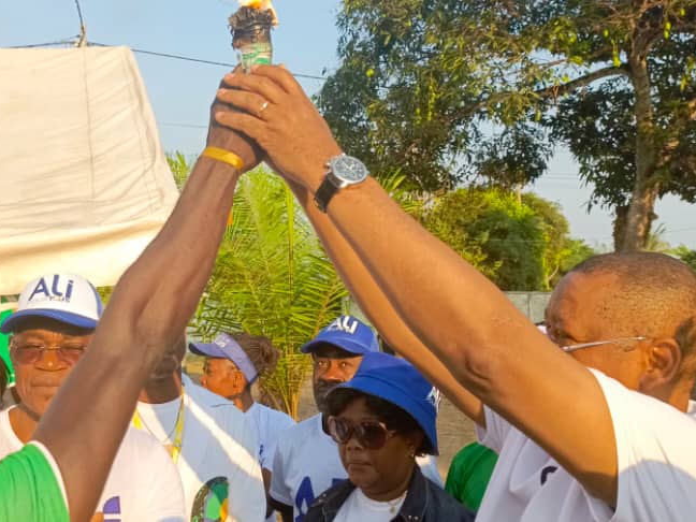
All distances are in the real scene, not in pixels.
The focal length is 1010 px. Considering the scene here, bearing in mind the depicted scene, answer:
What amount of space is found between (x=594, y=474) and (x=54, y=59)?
4.87 metres

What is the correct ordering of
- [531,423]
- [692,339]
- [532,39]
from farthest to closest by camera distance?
[532,39] → [692,339] → [531,423]

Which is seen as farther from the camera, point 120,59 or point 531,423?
point 120,59

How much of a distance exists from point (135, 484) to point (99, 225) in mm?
1658

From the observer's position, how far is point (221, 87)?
2011mm

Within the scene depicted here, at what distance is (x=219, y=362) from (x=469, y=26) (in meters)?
7.21

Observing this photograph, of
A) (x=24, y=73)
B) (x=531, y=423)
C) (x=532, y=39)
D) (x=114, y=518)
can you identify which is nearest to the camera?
(x=531, y=423)

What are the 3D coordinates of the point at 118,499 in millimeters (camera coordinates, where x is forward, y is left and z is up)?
(2813, 645, -674)

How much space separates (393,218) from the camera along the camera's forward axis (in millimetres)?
1692

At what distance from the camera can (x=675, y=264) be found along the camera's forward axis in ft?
7.36

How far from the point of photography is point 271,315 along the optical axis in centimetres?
1058

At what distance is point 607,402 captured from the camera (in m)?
1.71

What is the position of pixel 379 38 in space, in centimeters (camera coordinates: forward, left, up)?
(1351, -41, 295)

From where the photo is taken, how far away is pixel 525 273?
1017 inches

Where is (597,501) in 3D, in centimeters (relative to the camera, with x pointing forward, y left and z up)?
(183, -44, -42)

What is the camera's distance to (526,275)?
85.3 feet

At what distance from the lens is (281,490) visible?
4.52m

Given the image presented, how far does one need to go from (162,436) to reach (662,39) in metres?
10.6

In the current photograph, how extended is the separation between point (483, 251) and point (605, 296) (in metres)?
21.9

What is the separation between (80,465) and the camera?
60.9 inches

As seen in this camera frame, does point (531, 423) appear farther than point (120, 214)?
No

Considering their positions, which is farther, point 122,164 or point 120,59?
point 120,59

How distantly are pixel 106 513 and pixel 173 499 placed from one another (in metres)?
0.19
